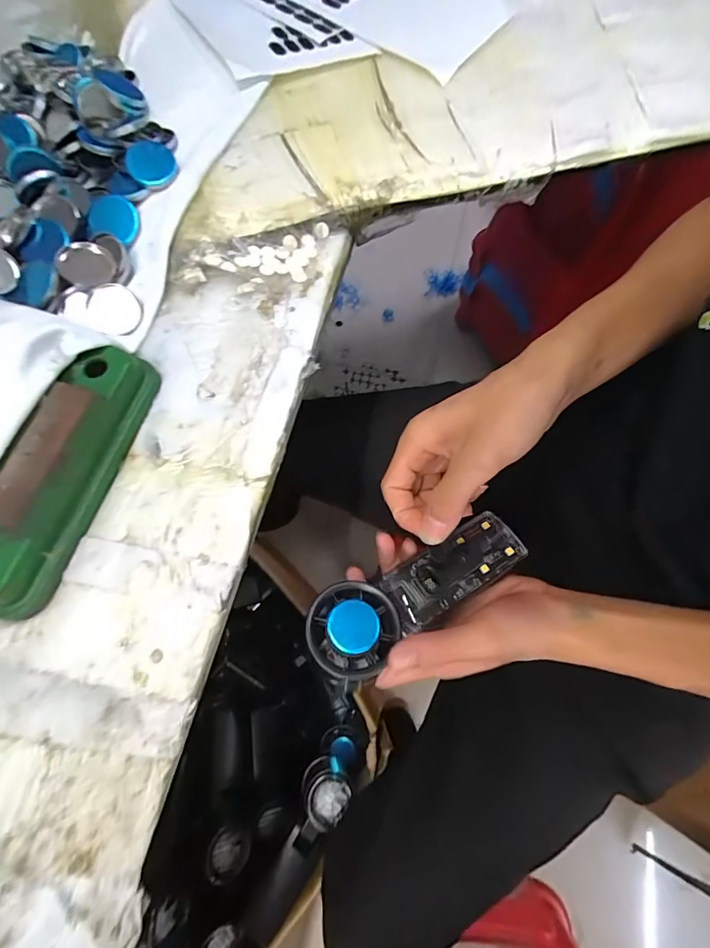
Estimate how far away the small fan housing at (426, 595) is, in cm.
27.8
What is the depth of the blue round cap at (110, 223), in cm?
27.5
